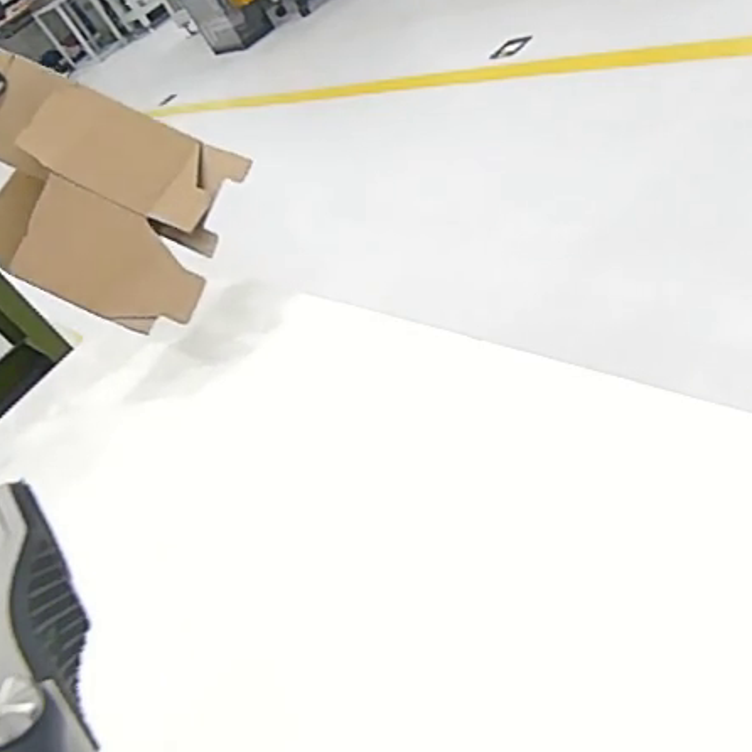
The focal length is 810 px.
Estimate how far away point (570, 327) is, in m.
1.535
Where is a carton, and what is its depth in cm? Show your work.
Position in the image: (100, 194)
Edge pixels: (43, 288), (125, 107)
Apparent size = √((125 − 43)² + (288 − 107)²) = 199 px
Physical size ≈ 15.4 cm
Depth = focal length × physical size ÷ apparent size = 810 × 15.4 ÷ 199 = 62.7 cm
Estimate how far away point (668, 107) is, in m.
1.947
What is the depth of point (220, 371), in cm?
62.8
